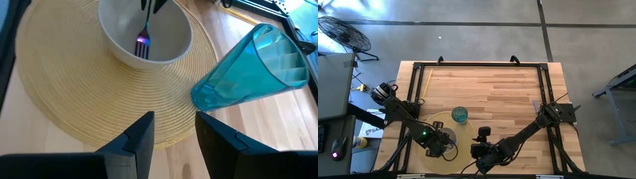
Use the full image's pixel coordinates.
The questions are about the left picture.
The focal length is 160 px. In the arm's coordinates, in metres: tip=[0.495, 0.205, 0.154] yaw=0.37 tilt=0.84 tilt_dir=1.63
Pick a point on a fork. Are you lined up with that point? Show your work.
Fork: pixel (142, 41)
Where the gripper would land, going straight down: (135, 142)
Offset right in the image: about -0.005 m, after correcting for the viewing angle (in raw pixels, the point is right of the landing spot)
Offset up in the image: about 0.161 m
Image right, in the arm's axes = (cos(yaw), sin(yaw)) = (cos(0.37), sin(0.37)) = (0.932, 0.362)
Image up, in the arm's axes = (-sin(yaw), cos(yaw)) = (-0.362, 0.932)
Move = offset right * image right + offset up * image up = -0.005 * (0.932, 0.362) + 0.161 * (-0.362, 0.932) = (-0.063, 0.148) m
Goal = tip + move = (0.495, 0.205) + (-0.063, 0.148) = (0.432, 0.353) m
Distance to move = sqrt((-0.063)^2 + 0.148^2) = 0.161 m
Lined up (within 0.02 m)? 0.161 >= 0.02, so no
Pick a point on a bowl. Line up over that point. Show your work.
Bowl: pixel (169, 47)
Where the gripper would land, going straight down: (135, 142)
Offset right in the image: about 0.045 m
Offset up in the image: about 0.165 m
Image right, in the arm's axes = (cos(yaw), sin(yaw)) = (cos(0.37), sin(0.37)) = (0.932, 0.362)
Image up, in the arm's axes = (-sin(yaw), cos(yaw)) = (-0.362, 0.932)
Move = offset right * image right + offset up * image up = 0.045 * (0.932, 0.362) + 0.165 * (-0.362, 0.932) = (-0.018, 0.170) m
Goal = tip + move = (0.495, 0.205) + (-0.018, 0.170) = (0.477, 0.375) m
Distance to move = sqrt((-0.018)^2 + 0.170^2) = 0.171 m
Lined up already (within 0.02 m)? 0.171 >= 0.02, so no
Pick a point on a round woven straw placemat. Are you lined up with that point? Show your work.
Round woven straw placemat: pixel (75, 94)
Where the gripper would land, going straight down: (135, 142)
Offset right in the image: about -0.095 m
Offset up in the image: about 0.063 m
Image right, in the arm's axes = (cos(yaw), sin(yaw)) = (cos(0.37), sin(0.37)) = (0.932, 0.362)
Image up, in the arm's axes = (-sin(yaw), cos(yaw)) = (-0.362, 0.932)
Move = offset right * image right + offset up * image up = -0.095 * (0.932, 0.362) + 0.063 * (-0.362, 0.932) = (-0.111, 0.024) m
Goal = tip + move = (0.495, 0.205) + (-0.111, 0.024) = (0.384, 0.229) m
Distance to move = sqrt((-0.111)^2 + 0.024^2) = 0.114 m
Lined up (within 0.02 m)? 0.114 >= 0.02, so no
